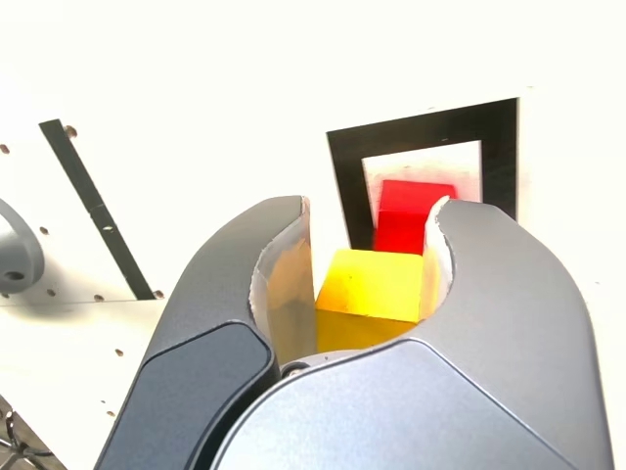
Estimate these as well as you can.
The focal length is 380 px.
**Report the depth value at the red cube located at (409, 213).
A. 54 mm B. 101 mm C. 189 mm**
C.

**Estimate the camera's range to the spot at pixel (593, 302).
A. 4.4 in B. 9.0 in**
B.

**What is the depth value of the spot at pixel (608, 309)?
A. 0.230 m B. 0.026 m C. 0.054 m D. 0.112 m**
A.

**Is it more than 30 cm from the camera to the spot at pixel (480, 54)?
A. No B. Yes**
A.

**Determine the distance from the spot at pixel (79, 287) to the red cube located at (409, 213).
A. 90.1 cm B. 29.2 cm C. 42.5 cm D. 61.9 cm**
B.

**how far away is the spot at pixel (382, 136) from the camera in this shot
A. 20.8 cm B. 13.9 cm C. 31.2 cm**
A.

